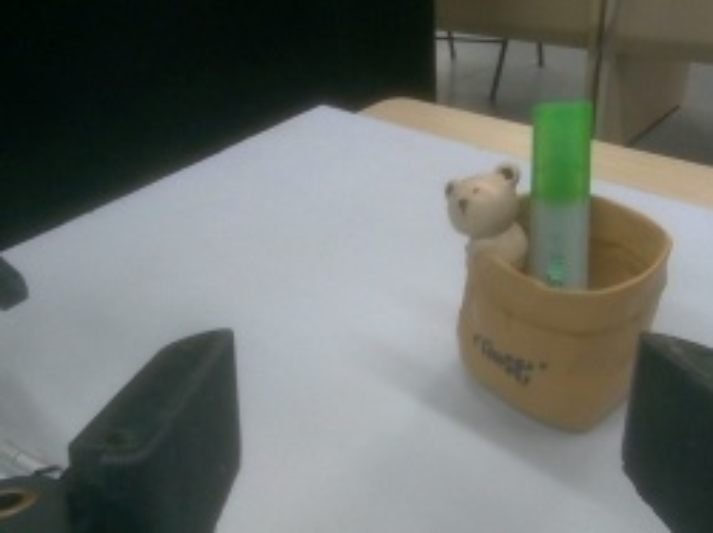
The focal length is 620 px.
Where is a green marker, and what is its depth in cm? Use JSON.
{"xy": [560, 186], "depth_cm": 25.5}
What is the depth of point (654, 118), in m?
1.989
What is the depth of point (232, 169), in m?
0.518
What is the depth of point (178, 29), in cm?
92.3
